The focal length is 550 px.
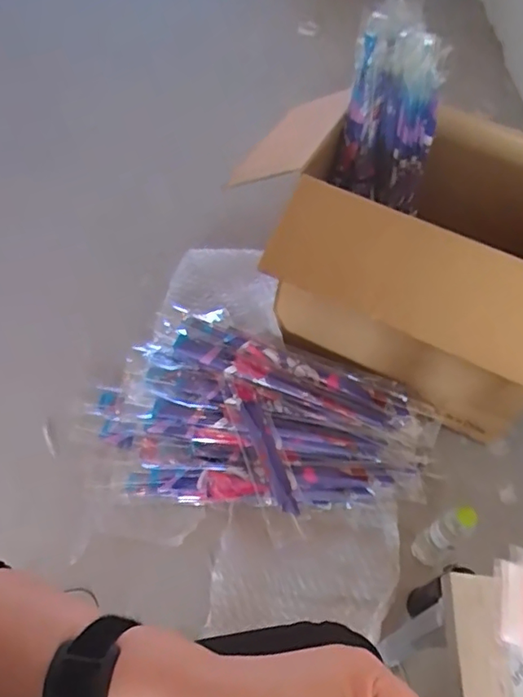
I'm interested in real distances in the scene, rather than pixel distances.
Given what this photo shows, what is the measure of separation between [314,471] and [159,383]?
401 millimetres

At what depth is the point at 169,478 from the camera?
112.6 centimetres

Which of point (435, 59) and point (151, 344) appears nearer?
point (435, 59)

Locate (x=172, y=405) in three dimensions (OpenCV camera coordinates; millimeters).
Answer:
(-196, 126, 1203)

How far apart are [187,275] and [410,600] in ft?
3.08

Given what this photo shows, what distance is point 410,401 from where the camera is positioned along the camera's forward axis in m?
1.22

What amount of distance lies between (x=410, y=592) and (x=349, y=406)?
38.7cm

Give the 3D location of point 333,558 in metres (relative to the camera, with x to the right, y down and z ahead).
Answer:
(0.140, 0.408, 1.067)

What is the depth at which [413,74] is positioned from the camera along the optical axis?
103.4cm

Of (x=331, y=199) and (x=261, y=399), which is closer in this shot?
(x=331, y=199)

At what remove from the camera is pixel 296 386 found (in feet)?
4.04

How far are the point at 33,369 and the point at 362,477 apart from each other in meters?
0.73

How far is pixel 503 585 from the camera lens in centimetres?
65.2

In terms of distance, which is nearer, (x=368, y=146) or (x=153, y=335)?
(x=368, y=146)

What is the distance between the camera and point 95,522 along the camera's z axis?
1.10 meters

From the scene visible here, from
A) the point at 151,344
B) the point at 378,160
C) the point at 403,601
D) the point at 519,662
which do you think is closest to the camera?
the point at 519,662

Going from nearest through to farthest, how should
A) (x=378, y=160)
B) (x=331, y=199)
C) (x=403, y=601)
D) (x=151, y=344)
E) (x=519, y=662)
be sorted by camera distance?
(x=519, y=662) < (x=331, y=199) < (x=403, y=601) < (x=378, y=160) < (x=151, y=344)

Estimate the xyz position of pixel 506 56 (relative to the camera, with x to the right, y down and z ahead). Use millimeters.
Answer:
(1064, -1270, 2387)

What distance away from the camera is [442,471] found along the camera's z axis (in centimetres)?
119.6

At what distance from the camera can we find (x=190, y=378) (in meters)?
1.25

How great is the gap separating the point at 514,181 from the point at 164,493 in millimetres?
996

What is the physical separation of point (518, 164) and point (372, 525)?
817 millimetres

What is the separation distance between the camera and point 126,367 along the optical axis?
1255 millimetres
